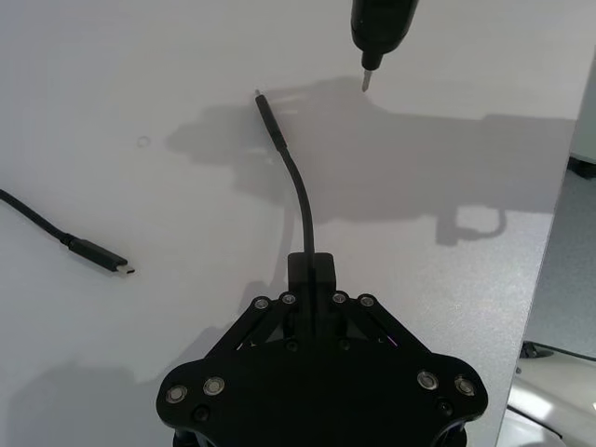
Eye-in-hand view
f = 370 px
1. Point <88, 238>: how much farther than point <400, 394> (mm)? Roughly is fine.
98
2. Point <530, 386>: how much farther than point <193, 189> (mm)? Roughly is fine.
432
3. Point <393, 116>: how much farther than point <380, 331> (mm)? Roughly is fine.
89
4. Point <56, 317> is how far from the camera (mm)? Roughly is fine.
182
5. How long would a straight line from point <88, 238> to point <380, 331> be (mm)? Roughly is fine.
158
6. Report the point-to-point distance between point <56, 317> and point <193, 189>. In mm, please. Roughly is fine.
94
